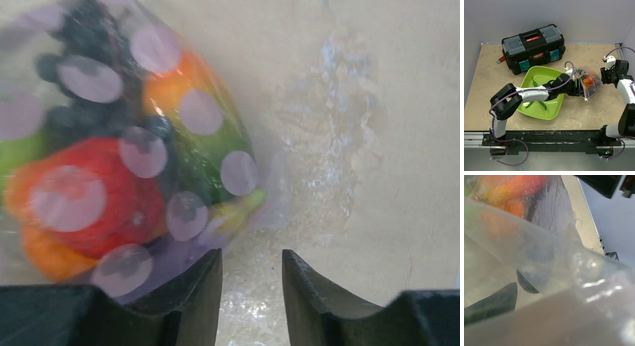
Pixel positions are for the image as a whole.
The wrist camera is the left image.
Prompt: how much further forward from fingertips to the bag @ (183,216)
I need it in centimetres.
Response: 3 centimetres

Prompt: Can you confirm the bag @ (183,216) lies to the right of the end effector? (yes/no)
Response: no

